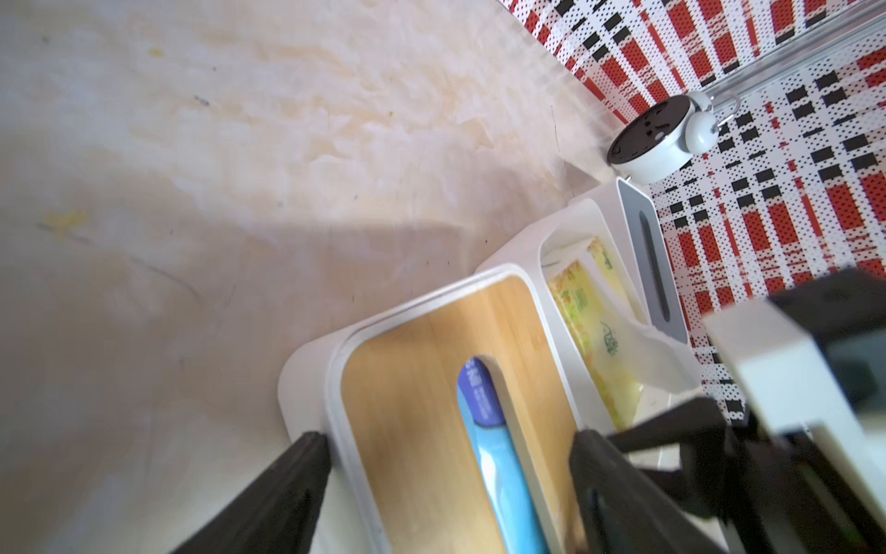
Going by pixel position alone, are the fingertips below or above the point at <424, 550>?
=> In the shot, the fingertips are above the point at <424, 550>.
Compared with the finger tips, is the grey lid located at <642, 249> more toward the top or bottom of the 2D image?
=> The grey lid located at <642, 249> is nearer the top of the 2D image than the finger tips.
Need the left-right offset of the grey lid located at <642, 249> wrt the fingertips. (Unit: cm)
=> Looks like 20.3 centimeters to the right.
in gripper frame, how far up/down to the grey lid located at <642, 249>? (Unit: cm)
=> In the end effector's frame, the vertical correction needed to align with the grey lid located at <642, 249> is 3.8 centimeters down.
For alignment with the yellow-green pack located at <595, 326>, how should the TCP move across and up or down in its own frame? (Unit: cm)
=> Move 10.4 centimeters to the right and 4.1 centimeters down.
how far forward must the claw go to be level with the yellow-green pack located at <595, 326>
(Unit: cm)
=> That'd be 11.7 centimeters.
